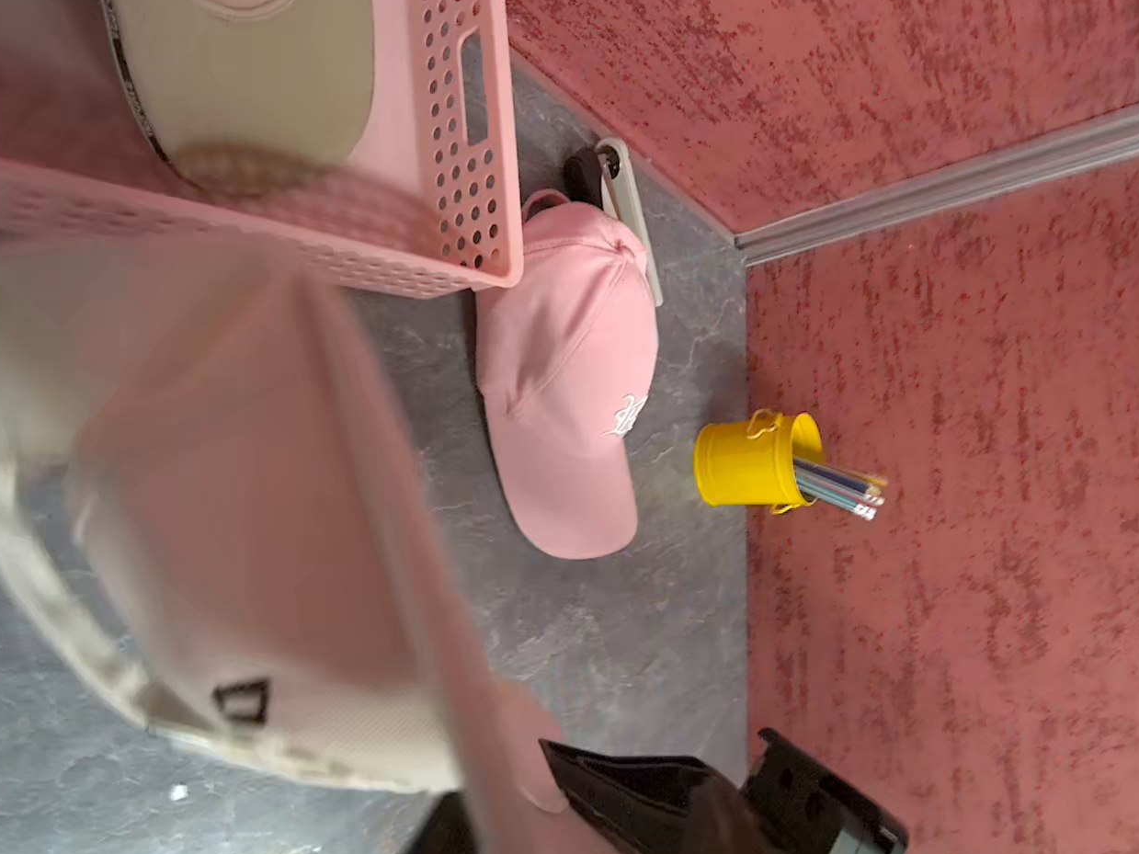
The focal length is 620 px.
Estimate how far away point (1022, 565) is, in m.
0.661
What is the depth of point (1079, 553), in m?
0.632
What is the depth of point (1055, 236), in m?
0.668
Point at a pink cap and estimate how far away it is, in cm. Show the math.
Position in the image: (566, 375)
Opposite edges: (479, 381), (650, 381)
Span in the image = 650 − 479 = 171 px
Actual span ≈ 12.9 cm
Distance from the camera = focal length × actual span / span in the image = 620 × 12.9 / 171 = 46.8 cm
